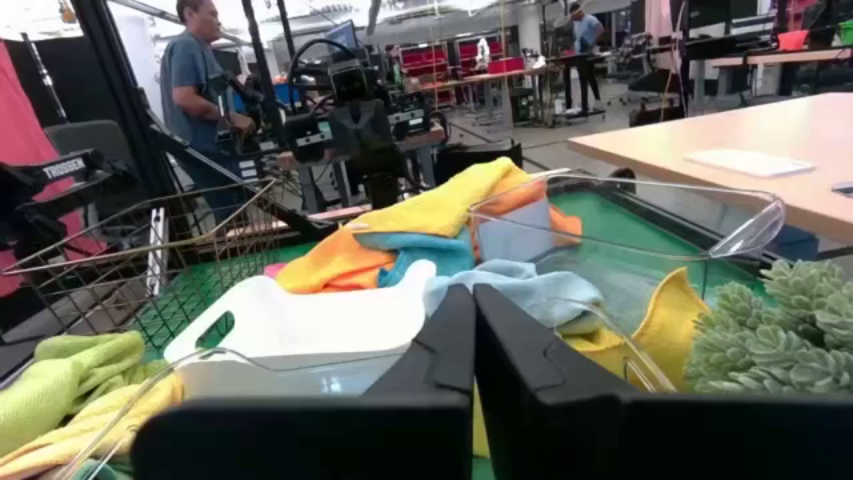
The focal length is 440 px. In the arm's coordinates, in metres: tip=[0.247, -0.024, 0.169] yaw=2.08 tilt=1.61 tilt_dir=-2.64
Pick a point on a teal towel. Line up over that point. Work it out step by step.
Teal towel: pixel (448, 252)
Spot straight below the gripper: below the picture
Offset right in the picture: about -0.004 m
Offset up in the picture: about 0.362 m
Picture right, in the arm's axes = (cos(yaw), sin(yaw)) = (cos(2.08), sin(2.08)) = (-0.487, 0.873)
Picture up, in the arm's axes = (-sin(yaw), cos(yaw)) = (-0.873, -0.487)
Move = offset right * picture right + offset up * picture up = -0.004 * (-0.487, 0.873) + 0.362 * (-0.873, -0.487) = (-0.314, -0.180) m
New position = tip + move = (0.247, -0.024) + (-0.314, -0.180) = (-0.067, -0.204) m
Length of the move = sqrt((-0.314)^2 + (-0.180)^2) = 0.362 m
Lined up before moving (within 0.02 m)? 0.362 >= 0.02, so no
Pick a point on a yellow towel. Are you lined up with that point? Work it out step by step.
Yellow towel: pixel (661, 335)
Spot straight below the gripper: below the picture
Offset right in the picture: about 0.113 m
Offset up in the picture: about 0.125 m
Picture right, in the arm's axes = (cos(yaw), sin(yaw)) = (cos(2.08), sin(2.08)) = (-0.487, 0.873)
Picture up, in the arm's axes = (-sin(yaw), cos(yaw)) = (-0.873, -0.487)
Move = offset right * picture right + offset up * picture up = 0.113 * (-0.487, 0.873) + 0.125 * (-0.873, -0.487) = (-0.164, 0.038) m
New position = tip + move = (0.247, -0.024) + (-0.164, 0.038) = (0.083, 0.014) m
Length of the move = sqrt((-0.164)^2 + 0.038^2) = 0.168 m
Lined up (within 0.02 m)? 0.168 >= 0.02, so no
